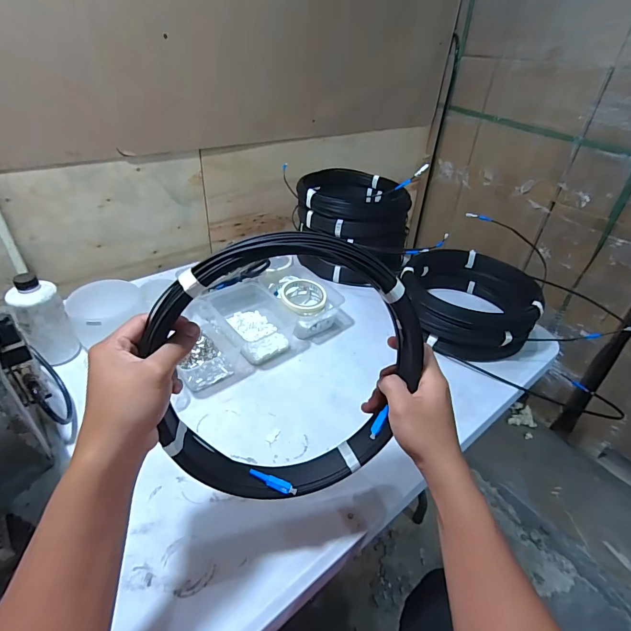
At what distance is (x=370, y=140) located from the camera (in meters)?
1.25

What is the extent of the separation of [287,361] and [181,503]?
0.30m

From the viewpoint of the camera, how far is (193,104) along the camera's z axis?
2.942 feet

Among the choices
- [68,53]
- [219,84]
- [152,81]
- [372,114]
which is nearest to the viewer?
[68,53]

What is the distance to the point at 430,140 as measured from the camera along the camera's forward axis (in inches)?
58.18

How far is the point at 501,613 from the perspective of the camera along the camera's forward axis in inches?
11.99

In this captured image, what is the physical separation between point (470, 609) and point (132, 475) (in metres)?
0.31

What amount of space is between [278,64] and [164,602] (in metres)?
1.10

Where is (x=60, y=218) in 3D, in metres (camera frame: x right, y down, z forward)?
(-0.576, -0.219, 0.844)

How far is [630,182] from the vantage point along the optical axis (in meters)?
1.04

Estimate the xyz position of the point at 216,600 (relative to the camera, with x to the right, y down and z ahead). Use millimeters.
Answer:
(-107, 307, 403)

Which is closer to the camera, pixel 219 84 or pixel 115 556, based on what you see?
pixel 115 556

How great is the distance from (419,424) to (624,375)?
1238 millimetres

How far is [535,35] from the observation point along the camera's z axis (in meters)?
1.08

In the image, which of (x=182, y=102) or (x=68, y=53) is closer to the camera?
(x=68, y=53)

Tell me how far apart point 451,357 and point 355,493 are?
33.8cm

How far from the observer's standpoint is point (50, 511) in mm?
271

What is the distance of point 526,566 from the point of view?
109.1cm

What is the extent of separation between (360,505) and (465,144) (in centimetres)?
134.7

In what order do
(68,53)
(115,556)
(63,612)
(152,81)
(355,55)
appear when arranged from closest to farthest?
1. (63,612)
2. (115,556)
3. (68,53)
4. (152,81)
5. (355,55)

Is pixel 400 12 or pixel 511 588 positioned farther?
pixel 400 12

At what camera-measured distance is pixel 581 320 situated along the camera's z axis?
1.26 meters

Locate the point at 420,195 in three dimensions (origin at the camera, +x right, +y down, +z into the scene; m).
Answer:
(0.454, -0.518, 1.615)
